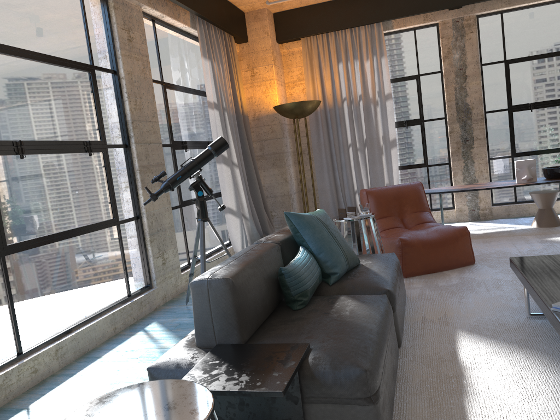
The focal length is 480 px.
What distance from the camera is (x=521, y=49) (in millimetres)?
6277

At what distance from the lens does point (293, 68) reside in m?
7.06

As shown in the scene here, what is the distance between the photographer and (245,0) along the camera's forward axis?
243 inches

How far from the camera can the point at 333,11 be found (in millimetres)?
6595

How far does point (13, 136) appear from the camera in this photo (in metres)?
3.02

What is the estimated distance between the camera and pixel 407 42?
262 inches

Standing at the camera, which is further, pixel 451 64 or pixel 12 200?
pixel 451 64

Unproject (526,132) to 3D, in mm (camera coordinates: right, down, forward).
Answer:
(3253, -1020, 6389)

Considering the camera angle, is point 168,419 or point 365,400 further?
point 365,400

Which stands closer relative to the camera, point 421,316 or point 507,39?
point 421,316

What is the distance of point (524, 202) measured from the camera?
6486 millimetres

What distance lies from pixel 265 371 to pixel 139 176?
2819mm

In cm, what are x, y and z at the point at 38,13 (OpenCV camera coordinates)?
(-165, -134, 332)

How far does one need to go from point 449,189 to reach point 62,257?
4.44 meters

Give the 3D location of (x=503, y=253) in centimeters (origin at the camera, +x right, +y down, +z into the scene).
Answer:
(213, 41, 462)

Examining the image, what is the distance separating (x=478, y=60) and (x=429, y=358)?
5.00m

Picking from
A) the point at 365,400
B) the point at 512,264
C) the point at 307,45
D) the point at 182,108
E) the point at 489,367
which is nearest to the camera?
the point at 365,400

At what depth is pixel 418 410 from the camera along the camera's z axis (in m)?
2.10

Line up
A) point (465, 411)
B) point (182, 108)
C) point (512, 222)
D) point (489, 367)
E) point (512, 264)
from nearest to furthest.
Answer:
point (465, 411), point (489, 367), point (512, 264), point (182, 108), point (512, 222)

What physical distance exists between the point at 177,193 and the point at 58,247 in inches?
69.4

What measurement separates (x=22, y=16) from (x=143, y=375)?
244 cm

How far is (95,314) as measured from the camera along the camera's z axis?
11.8 ft

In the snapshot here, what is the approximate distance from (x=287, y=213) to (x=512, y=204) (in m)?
4.68
